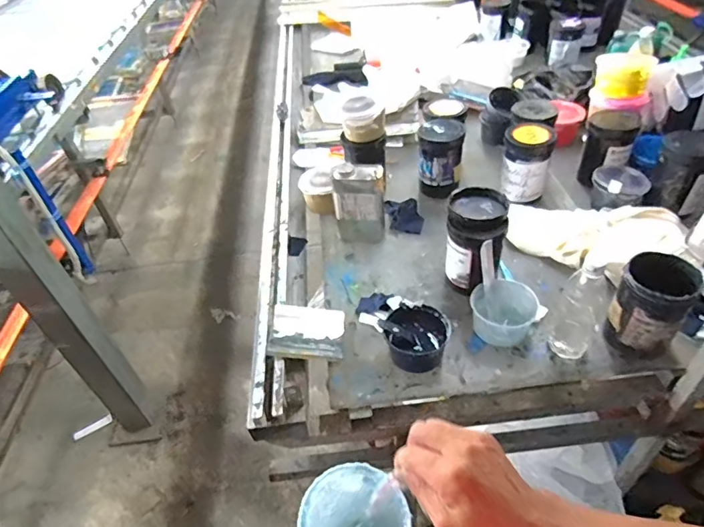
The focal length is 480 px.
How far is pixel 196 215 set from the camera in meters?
2.411

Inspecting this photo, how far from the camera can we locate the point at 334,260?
105.7 cm

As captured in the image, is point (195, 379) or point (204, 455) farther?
point (195, 379)

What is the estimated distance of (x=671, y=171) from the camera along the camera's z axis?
0.986m

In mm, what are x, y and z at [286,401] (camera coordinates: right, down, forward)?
(-108, 227, 787)

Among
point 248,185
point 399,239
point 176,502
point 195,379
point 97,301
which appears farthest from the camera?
point 248,185

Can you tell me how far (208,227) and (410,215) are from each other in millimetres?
1492

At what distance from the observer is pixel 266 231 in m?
1.134

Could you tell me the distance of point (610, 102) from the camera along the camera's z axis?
1.111m

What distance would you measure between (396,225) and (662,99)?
665mm

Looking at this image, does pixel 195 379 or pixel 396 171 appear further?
pixel 195 379

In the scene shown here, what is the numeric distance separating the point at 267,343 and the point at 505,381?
16.38 inches

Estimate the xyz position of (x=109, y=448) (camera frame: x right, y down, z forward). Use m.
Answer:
(-0.822, 0.629, 1.622)

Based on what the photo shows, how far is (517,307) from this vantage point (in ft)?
2.876

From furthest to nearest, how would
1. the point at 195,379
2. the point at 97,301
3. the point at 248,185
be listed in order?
the point at 248,185 > the point at 97,301 > the point at 195,379

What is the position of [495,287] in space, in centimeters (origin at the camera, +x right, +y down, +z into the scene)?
(26.3, 4.4, 87.7)

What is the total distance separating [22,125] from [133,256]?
0.759 meters

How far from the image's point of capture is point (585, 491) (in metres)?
1.043

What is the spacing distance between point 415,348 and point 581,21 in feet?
4.034

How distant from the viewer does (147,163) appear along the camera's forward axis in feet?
8.481

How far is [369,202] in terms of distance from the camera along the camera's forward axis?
39.96 inches

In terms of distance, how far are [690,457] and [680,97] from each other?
82.9 cm
